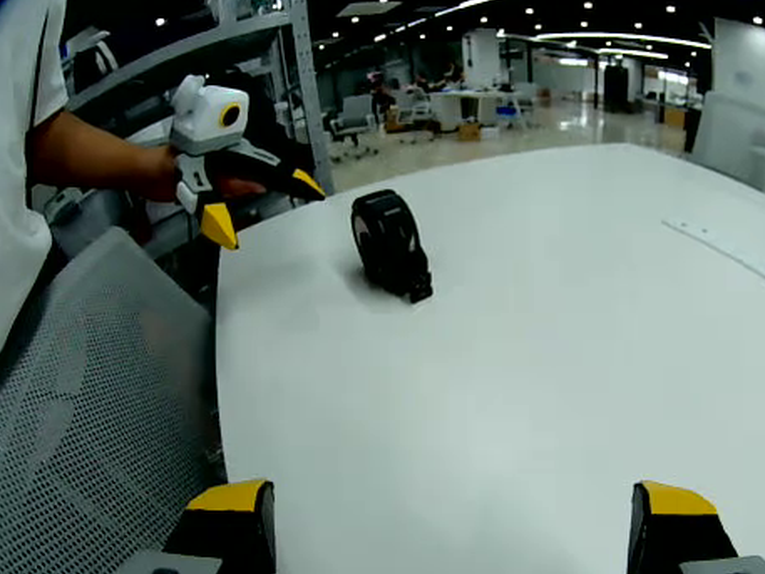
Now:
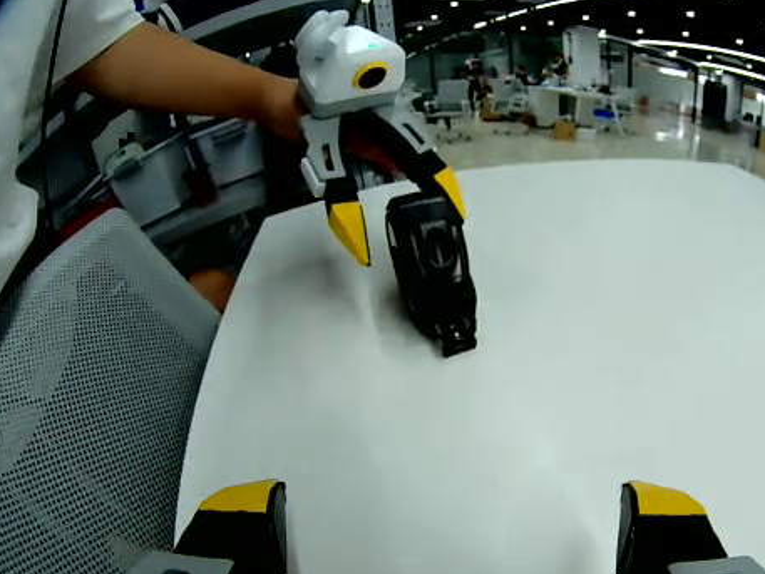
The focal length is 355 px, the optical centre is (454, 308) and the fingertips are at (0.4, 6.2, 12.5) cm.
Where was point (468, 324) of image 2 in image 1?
[424, 278]
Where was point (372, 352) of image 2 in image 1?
[346, 327]
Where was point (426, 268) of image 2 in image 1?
[391, 242]
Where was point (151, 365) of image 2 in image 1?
[161, 365]
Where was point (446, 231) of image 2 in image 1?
[403, 214]
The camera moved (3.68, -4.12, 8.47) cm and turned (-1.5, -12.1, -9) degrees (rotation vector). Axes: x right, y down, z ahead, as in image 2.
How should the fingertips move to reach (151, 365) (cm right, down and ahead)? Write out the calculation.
Same point in image 1: (161, 365)
Lens distortion: too large to triangulate
Depth ~ 20.7 cm
Right of the camera ~ -24.6 cm
Down from the camera ~ 4.6 cm
From the fingertips = (right, down, depth) - fingertips = (-24.6, 4.6, 20.7) - (0.4, 6.2, 12.5) = (-25.0, -1.6, 8.2) cm
Between the fingers? no
